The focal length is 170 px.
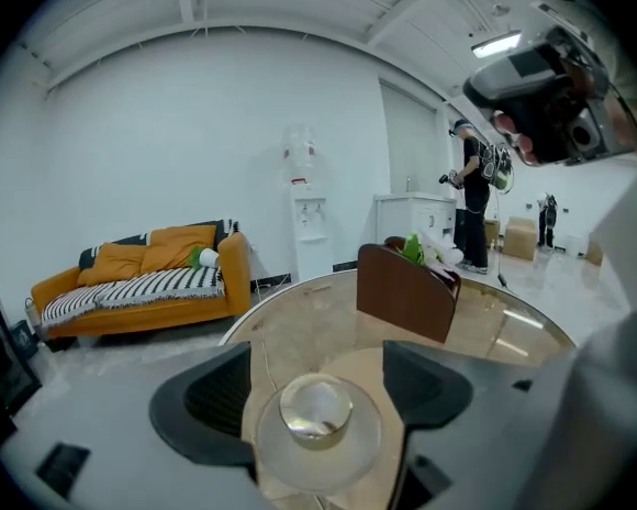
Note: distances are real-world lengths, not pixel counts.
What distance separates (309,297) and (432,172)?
124.56 inches

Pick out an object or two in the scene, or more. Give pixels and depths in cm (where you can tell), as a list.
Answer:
- white water dispenser (310, 226)
- orange sofa (174, 314): 64.5 cm
- container (317, 408)

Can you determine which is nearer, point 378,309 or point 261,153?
point 378,309

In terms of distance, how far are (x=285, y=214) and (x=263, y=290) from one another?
0.721 meters

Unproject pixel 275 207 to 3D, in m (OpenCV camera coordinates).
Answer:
(-0.385, -0.427, 1.427)

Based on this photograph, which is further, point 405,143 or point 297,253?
point 405,143

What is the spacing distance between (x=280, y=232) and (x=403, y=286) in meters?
1.374

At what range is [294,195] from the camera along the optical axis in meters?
1.149

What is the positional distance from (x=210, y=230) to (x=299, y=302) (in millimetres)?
1134

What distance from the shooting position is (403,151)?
2004mm

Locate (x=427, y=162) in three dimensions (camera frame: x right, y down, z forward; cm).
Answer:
(180.0, -156.3, 226.0)

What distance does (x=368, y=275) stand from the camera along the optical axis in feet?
0.865

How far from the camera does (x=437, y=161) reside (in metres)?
2.374

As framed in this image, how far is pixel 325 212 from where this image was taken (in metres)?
1.297

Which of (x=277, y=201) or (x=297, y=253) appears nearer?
(x=297, y=253)

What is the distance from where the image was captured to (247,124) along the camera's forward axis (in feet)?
3.861

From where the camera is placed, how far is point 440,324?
7.48 inches

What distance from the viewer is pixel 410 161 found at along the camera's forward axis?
6.852 feet
